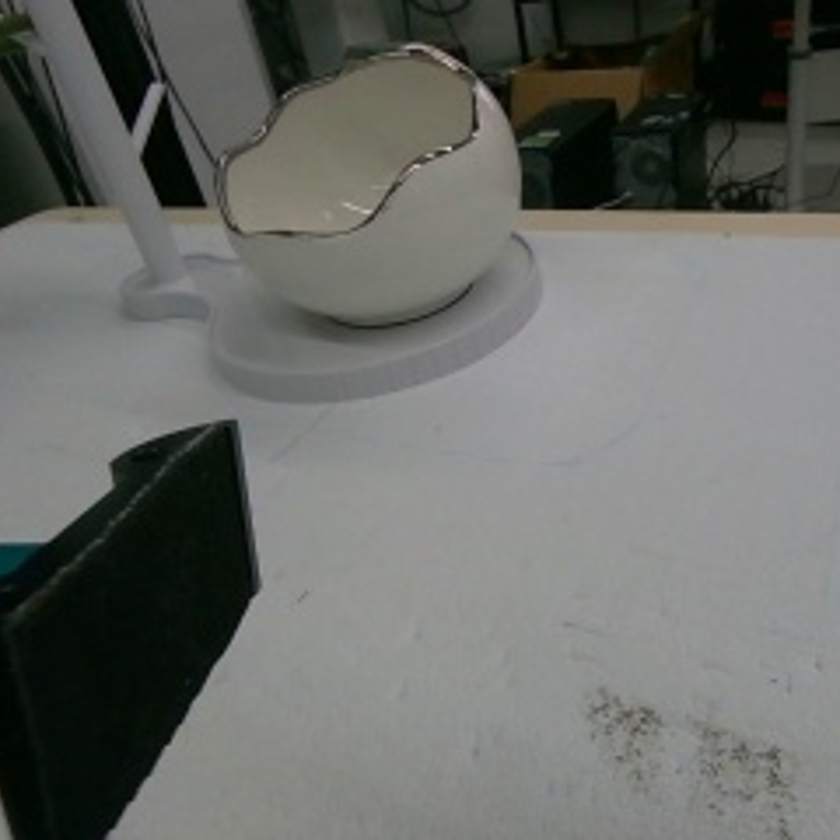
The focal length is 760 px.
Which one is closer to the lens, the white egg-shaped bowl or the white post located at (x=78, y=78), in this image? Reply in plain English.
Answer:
Between the white post located at (x=78, y=78) and the white egg-shaped bowl, the nearer to the camera turns out to be the white egg-shaped bowl.
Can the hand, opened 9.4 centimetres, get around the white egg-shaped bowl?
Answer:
No.
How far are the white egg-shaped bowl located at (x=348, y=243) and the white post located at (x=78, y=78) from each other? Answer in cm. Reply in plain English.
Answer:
The 3D distance between the white egg-shaped bowl located at (x=348, y=243) and the white post located at (x=78, y=78) comes to 20.0 centimetres.
